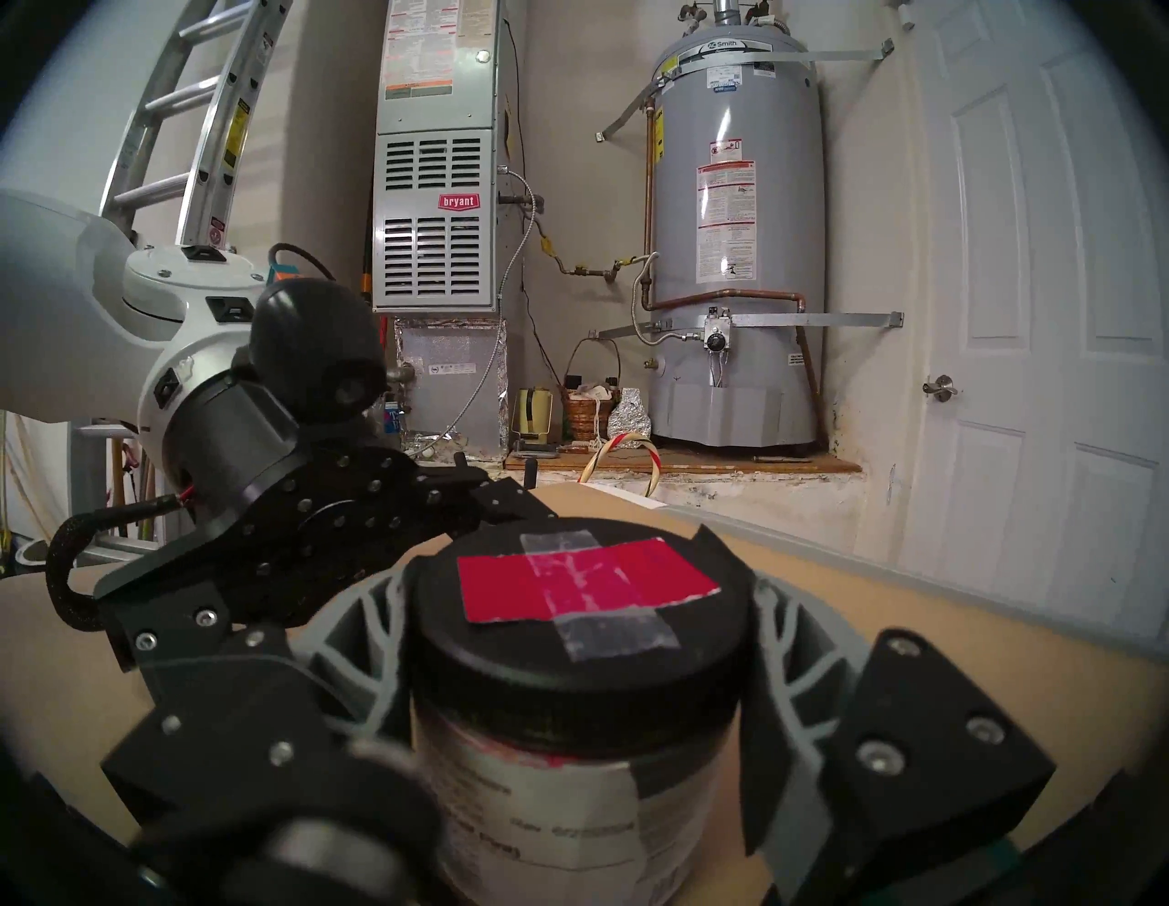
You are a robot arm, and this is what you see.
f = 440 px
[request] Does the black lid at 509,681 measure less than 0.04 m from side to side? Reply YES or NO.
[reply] NO
